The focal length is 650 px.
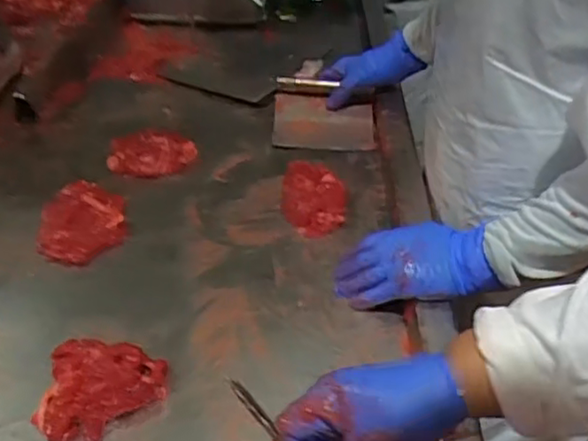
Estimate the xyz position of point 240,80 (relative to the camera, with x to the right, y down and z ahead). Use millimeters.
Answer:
(-83, -217, 1006)

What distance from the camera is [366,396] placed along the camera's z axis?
0.445 meters

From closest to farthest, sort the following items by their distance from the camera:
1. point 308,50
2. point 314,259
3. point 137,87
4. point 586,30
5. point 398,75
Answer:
point 586,30 < point 314,259 < point 398,75 < point 137,87 < point 308,50

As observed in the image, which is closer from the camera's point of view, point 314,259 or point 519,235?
point 519,235

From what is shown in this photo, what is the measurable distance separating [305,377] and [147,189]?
0.347 m

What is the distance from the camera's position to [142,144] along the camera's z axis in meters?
0.887

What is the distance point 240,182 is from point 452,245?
0.308 m

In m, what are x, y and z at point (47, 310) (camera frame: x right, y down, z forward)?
(-0.269, 0.098, 0.704)

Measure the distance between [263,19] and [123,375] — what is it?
29.23 inches

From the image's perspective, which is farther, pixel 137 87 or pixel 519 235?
pixel 137 87

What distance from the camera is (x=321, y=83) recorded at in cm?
93.9

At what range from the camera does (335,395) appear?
45.0 centimetres

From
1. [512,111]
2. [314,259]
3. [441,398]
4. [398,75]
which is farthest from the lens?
[398,75]

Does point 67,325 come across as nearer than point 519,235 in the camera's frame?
No

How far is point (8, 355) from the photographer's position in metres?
0.666

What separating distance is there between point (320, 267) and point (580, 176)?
0.293 metres

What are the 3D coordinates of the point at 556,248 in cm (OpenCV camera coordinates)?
(22.8, 2.4, 57.3)

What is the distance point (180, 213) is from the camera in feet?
2.713

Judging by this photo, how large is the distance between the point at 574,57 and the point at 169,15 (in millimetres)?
797

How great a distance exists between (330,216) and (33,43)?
79.7cm

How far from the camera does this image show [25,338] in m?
0.678

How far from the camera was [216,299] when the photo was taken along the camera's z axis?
2.317ft

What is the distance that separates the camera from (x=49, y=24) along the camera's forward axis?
1.254 m
